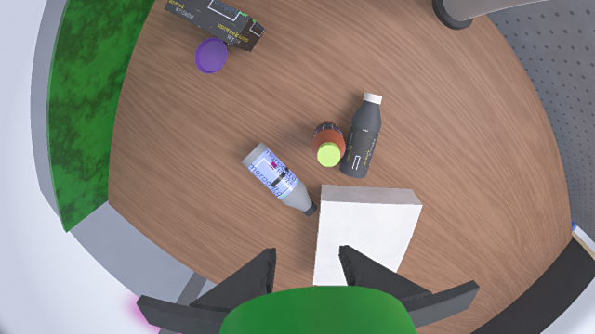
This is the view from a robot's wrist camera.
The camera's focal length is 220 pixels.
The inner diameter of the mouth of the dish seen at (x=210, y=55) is 6.9 centimetres.
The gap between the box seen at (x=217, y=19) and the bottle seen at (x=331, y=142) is 18.2 centimetres.
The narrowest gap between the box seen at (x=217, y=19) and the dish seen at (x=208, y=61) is 0.7 centimetres.
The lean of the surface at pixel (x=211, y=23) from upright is 90°.
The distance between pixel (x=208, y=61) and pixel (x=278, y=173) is 25.4 centimetres.
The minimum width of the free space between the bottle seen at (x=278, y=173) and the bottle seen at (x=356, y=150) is 7.2 centimetres.
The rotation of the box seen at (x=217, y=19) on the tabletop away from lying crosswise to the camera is 36°.
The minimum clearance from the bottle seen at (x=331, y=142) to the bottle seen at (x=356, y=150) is 0.8 centimetres.
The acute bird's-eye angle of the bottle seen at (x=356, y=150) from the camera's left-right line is 80°.
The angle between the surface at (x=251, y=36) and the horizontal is 90°.
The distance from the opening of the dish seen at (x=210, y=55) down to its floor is 1.0 centimetres.
